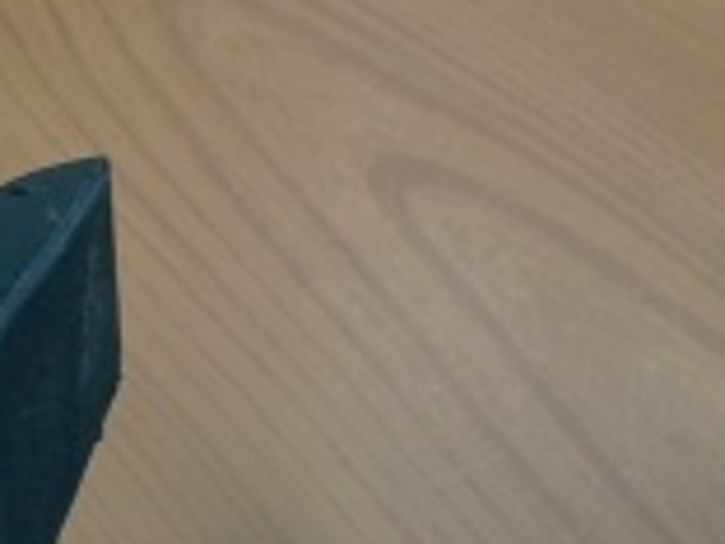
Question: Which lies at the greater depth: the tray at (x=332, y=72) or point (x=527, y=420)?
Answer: the tray at (x=332, y=72)

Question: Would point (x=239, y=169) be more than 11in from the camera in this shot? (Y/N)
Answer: N

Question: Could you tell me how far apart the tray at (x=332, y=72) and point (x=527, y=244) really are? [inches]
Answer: 2.6in

